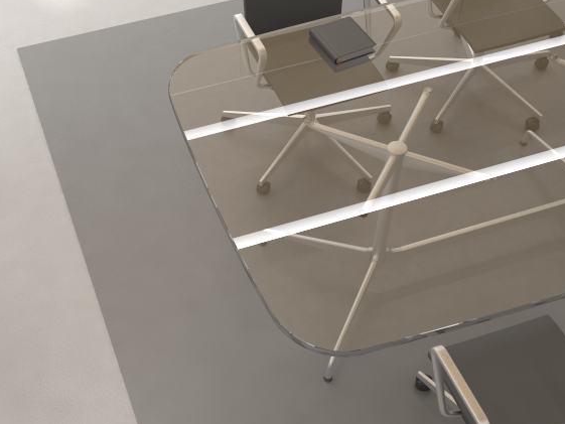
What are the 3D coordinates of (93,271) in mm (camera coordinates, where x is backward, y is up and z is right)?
(-3379, -227, -725)

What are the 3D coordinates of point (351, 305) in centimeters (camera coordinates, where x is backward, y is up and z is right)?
(-242, -25, 19)

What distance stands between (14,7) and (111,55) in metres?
0.66

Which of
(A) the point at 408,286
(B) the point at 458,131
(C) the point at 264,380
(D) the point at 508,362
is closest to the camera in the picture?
(A) the point at 408,286

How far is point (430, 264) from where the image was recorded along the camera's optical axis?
8.27 ft

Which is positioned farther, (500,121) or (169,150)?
(169,150)

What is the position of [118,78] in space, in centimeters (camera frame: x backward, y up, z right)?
(-414, 62, -76)

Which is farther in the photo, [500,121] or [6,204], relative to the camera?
[6,204]

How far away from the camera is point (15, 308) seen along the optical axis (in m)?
3.26

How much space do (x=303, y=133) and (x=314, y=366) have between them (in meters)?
0.83

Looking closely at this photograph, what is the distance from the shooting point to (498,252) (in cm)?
256

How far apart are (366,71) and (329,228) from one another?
720 millimetres

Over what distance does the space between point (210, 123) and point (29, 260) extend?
40.5 inches

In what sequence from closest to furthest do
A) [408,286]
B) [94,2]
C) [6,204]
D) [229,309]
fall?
[408,286], [229,309], [6,204], [94,2]

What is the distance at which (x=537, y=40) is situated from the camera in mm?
3204

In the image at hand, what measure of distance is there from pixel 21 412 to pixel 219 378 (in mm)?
688

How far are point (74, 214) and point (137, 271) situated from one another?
1.33 ft

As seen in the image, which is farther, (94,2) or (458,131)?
(94,2)

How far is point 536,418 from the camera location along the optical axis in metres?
2.54

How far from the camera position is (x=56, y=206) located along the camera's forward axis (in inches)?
142

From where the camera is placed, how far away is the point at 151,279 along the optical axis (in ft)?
11.0

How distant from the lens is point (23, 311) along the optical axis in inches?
128

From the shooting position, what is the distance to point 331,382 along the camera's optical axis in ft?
10.1
